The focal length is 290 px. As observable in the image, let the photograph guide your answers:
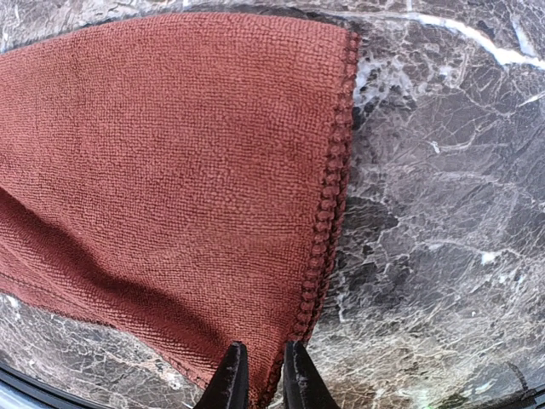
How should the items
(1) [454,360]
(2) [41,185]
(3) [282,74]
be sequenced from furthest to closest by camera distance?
(1) [454,360]
(2) [41,185]
(3) [282,74]

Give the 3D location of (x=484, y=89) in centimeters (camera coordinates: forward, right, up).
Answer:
(8.2, 8.2, 4.3)

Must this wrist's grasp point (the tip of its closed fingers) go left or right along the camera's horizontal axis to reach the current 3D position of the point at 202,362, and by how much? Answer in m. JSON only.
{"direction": "left", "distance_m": 0.025}

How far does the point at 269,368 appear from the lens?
109mm

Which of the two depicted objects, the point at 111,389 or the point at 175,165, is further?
the point at 111,389

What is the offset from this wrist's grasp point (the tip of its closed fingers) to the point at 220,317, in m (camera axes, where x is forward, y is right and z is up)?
(0.018, -0.018, 0.006)

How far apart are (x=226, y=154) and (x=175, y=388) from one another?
0.14m

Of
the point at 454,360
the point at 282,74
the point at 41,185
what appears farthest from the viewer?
the point at 454,360

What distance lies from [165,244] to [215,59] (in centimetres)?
6.5

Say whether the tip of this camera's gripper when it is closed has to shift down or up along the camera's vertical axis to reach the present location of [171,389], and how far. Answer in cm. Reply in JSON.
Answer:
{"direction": "down", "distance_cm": 5.6}

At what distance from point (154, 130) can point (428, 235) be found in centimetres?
10.7

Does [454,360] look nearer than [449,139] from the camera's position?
No

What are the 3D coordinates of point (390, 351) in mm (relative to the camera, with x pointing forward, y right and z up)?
(119, 60, -70)

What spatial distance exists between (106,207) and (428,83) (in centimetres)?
12.6

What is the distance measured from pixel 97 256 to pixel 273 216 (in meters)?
0.07

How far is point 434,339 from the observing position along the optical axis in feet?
0.38

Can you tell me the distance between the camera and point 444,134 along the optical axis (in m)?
0.09

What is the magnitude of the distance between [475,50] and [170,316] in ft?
0.52

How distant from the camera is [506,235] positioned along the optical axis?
0.319 ft

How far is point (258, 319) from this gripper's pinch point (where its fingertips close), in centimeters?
1.8

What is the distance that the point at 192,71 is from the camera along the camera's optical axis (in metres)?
0.08

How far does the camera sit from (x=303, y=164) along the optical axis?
87 millimetres

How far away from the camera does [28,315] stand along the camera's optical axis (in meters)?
0.14

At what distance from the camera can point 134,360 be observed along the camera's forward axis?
5.39 inches

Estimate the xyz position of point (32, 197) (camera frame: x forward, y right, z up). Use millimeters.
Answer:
(100, -102, 3)

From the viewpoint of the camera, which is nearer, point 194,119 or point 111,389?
point 194,119

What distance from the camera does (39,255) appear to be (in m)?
0.09
